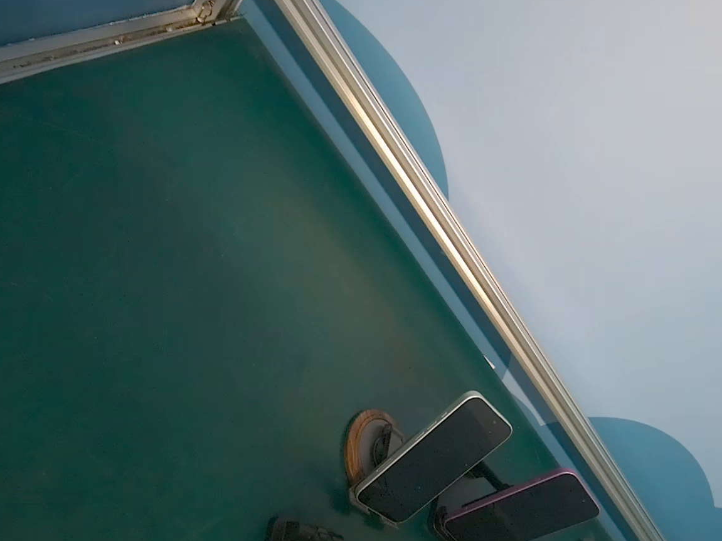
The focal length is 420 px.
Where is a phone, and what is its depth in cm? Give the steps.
Position in the image: (428, 463)
Opposite edges: (369, 511), (495, 409)
Apparent span = √((495 − 369)² + (511 − 409)²) = 162 px
Real span ≈ 14.5 cm
Depth = focal length × real span ÷ apparent span = 420 × 14.5 ÷ 162 = 37.6 cm
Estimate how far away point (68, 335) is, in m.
0.27
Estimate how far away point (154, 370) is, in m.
0.30
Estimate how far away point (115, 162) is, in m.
0.33
